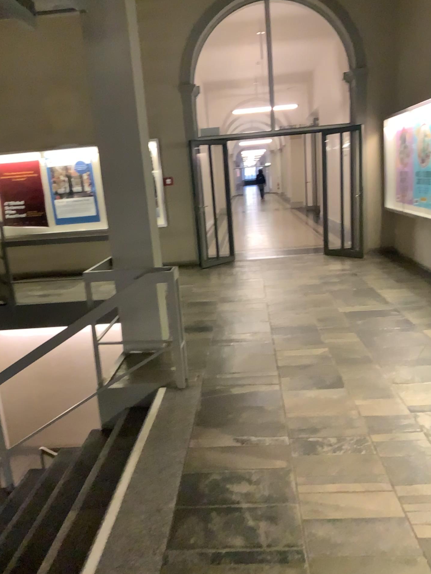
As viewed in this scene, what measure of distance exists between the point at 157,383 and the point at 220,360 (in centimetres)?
60

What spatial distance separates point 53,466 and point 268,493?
6.32 feet

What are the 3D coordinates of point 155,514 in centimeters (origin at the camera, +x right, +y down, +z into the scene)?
(-28, 105, 224)

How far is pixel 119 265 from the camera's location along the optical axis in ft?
13.8

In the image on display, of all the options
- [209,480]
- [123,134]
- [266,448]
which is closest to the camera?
[209,480]

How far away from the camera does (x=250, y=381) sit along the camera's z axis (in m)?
3.62

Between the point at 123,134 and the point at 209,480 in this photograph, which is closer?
the point at 209,480

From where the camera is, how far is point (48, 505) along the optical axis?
2.97 m

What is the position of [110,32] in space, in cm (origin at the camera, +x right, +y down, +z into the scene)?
(-84, -202, 380)

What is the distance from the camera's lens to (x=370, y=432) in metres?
2.78

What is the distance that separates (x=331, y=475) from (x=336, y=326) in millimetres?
2382

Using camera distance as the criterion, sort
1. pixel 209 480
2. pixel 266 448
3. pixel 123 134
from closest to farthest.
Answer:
pixel 209 480, pixel 266 448, pixel 123 134

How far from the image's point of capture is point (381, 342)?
4.17 meters

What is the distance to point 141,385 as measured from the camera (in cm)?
376

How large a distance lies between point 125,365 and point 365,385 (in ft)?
6.30

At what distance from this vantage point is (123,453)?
10.1 ft

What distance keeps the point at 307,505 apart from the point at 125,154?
3016mm

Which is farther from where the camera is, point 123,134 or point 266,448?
point 123,134

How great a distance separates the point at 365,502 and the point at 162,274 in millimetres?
2122

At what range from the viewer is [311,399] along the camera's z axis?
10.7 feet

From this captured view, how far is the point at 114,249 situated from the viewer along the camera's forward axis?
13.8 ft

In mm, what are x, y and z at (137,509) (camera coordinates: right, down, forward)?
(-369, 1049, 2282)
